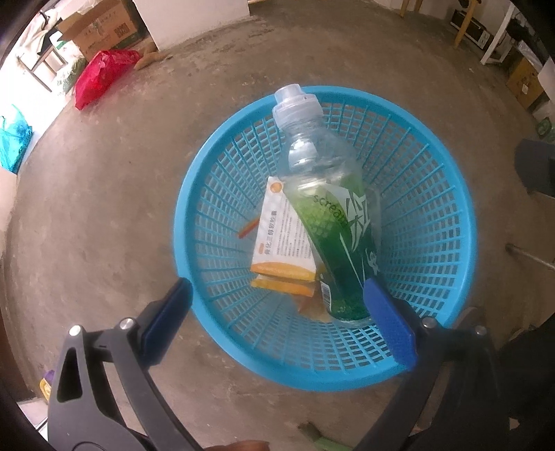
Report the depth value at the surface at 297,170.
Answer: 0.155 metres
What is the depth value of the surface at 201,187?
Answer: 0.164 metres
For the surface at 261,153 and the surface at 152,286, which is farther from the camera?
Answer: the surface at 152,286
